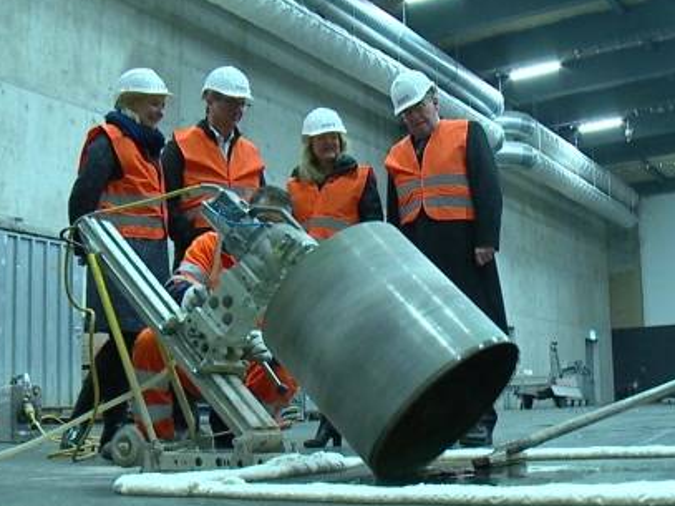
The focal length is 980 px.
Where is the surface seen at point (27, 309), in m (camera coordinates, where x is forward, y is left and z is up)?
(6.11, 1.90, -0.35)

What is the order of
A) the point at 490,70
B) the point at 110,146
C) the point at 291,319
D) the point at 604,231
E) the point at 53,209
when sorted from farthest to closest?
the point at 604,231, the point at 490,70, the point at 53,209, the point at 110,146, the point at 291,319

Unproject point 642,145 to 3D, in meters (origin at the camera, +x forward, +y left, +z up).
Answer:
(14.07, -4.43, 1.57)

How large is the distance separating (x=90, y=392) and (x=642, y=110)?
10520 millimetres

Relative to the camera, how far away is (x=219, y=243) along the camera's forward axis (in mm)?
2261

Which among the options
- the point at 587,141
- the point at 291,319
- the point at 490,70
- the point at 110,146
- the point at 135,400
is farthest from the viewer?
the point at 587,141

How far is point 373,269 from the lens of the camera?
1704mm

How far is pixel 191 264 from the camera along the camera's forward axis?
273 cm

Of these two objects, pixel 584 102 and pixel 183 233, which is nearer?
pixel 183 233

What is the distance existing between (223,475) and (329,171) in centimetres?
176

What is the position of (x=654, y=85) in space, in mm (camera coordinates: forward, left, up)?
(11876, -3886, 2056)

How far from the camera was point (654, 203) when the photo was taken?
16615 millimetres

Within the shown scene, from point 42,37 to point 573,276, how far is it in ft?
35.9

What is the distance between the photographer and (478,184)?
3.35 metres

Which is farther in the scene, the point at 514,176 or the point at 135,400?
the point at 514,176

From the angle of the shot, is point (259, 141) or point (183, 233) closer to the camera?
point (183, 233)

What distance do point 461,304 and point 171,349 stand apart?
95 cm

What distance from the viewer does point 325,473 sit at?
2207mm

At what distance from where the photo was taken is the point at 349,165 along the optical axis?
3.53 meters

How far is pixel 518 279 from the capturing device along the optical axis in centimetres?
1366

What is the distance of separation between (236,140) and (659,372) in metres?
14.0

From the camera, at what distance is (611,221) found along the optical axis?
15716mm

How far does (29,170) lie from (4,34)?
0.85m
